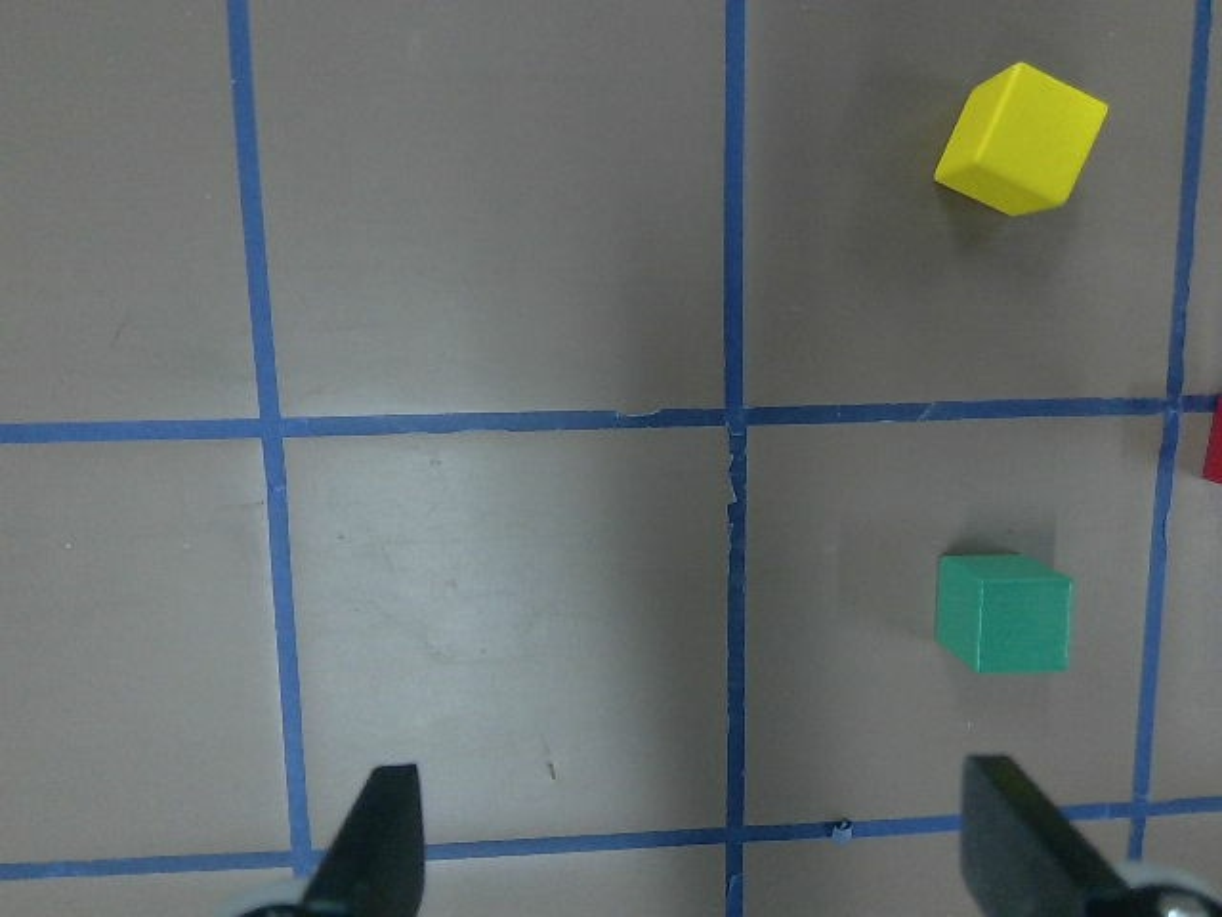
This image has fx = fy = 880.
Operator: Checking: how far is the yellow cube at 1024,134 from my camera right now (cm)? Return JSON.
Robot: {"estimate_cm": 40.9}
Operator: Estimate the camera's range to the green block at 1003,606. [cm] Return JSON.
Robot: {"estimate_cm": 44.3}
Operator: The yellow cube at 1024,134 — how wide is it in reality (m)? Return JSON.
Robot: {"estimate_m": 0.064}
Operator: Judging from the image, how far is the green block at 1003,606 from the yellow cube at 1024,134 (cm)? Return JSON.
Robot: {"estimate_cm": 22.7}
